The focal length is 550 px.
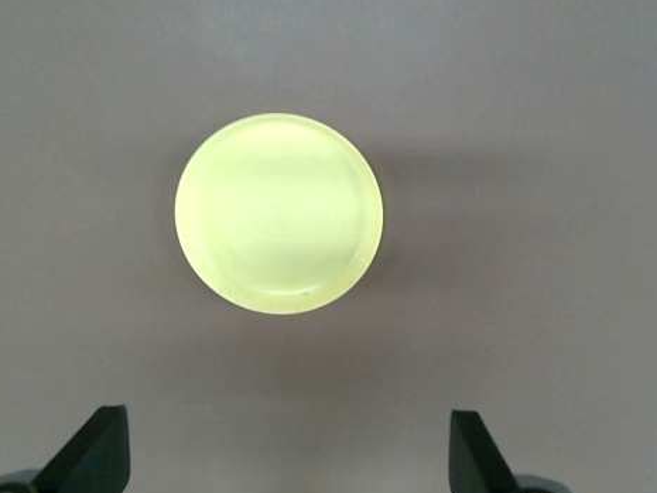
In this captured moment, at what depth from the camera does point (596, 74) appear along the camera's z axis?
1.523 feet

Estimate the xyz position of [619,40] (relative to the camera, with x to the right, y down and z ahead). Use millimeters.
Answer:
(249, -176, 455)

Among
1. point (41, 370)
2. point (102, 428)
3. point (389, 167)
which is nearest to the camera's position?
point (102, 428)

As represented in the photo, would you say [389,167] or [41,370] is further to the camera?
[41,370]

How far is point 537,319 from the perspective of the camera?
0.539 metres

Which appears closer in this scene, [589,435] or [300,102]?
[300,102]

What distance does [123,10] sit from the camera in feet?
1.469

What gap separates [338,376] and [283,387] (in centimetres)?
5.8

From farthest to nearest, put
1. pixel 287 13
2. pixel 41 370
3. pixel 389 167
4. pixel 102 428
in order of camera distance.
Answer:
pixel 41 370 → pixel 389 167 → pixel 287 13 → pixel 102 428

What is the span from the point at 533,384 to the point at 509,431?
59mm

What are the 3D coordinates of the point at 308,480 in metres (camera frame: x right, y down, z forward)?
(-0.021, 0.253, 0.601)

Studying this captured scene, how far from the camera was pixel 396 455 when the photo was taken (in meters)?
0.590

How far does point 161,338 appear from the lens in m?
0.546

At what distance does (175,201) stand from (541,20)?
352 mm

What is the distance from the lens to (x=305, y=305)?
519mm

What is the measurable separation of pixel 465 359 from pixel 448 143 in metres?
0.219

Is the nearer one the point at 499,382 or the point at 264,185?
the point at 264,185

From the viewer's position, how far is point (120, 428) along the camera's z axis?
149mm

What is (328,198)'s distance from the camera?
19.65 inches

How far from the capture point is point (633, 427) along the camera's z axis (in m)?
0.579

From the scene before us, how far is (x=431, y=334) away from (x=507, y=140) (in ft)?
0.655

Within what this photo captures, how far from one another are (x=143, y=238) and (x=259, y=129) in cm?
15.2

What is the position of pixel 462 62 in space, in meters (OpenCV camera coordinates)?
(0.115, -0.158, 0.462)
